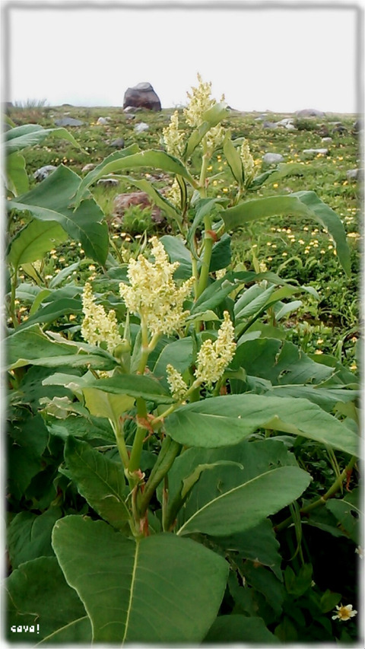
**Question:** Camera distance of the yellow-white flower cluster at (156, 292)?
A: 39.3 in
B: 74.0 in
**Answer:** A: 39.3 in

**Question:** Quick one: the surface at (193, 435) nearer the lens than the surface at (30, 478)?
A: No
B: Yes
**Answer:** B: Yes

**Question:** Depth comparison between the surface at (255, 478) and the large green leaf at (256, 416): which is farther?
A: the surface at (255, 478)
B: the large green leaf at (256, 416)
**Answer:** A: the surface at (255, 478)

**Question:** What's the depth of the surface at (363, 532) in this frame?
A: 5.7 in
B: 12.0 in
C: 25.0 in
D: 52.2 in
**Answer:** D: 52.2 in

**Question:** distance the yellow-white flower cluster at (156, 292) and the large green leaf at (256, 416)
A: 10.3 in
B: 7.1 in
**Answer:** B: 7.1 in

